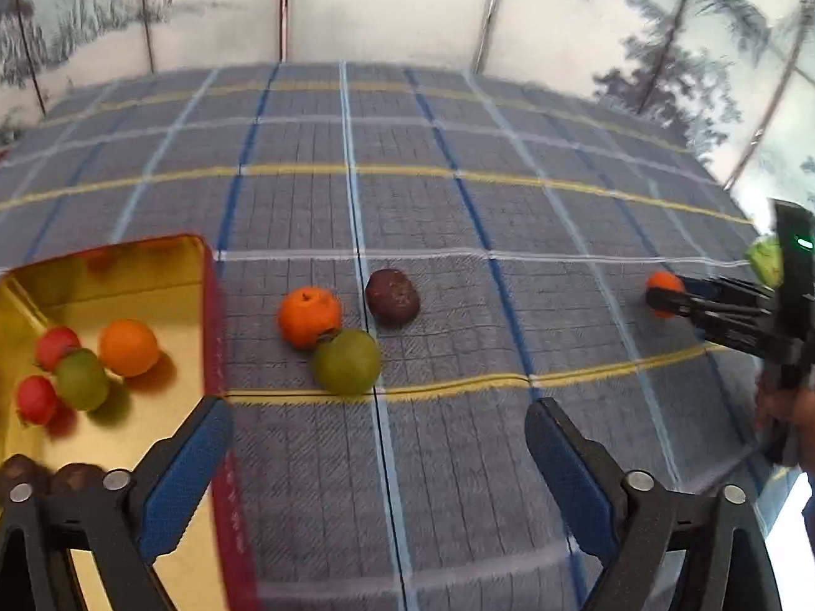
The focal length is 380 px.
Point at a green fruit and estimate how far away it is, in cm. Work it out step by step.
Position in the image: (347, 362)
Endpoints: (323, 388), (373, 338)
Size in the image = √((373 − 323)² + (388 − 338)²) = 71 px
Actual size ≈ 3.8 cm
Depth = focal length × actual size ÷ size in the image = 380 × 3.8 ÷ 71 = 20.3 cm
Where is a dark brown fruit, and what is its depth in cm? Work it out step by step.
Position in the image: (392, 297)
Endpoints: (382, 269), (402, 327)
Size in the image = √((402 − 382)² + (327 − 269)²) = 61 px
Actual size ≈ 3.8 cm
Depth = focal length × actual size ÷ size in the image = 380 × 3.8 ÷ 61 = 23.7 cm
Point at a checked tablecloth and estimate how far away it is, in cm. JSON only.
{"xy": [439, 493], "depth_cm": 18.2}
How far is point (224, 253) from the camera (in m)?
0.27
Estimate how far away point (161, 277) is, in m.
0.23
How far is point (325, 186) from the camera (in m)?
0.33
